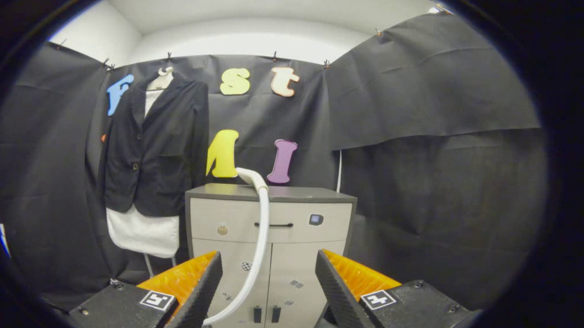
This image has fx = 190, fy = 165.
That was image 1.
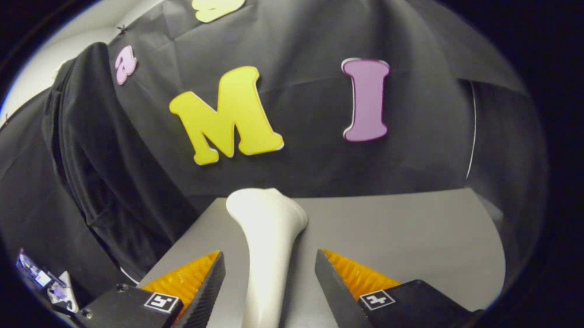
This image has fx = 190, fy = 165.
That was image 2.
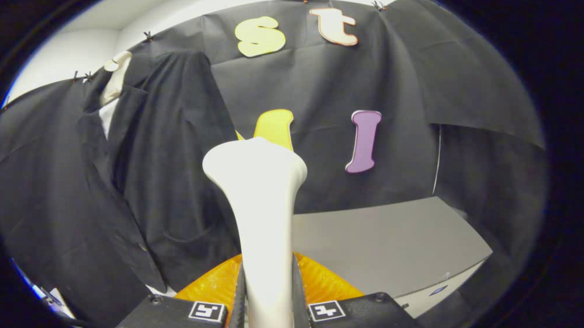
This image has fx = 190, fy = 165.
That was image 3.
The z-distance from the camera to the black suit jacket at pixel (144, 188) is 26 centimeters.
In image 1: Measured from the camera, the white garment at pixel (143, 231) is 48 centimeters away.
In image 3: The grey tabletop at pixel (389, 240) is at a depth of 34 centimeters.
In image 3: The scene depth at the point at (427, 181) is 74 centimeters.
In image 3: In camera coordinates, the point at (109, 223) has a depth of 27 centimeters.
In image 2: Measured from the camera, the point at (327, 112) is 54 centimeters away.
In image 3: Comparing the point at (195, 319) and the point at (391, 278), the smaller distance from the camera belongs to the point at (195, 319).
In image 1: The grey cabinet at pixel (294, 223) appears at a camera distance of 53 centimeters.
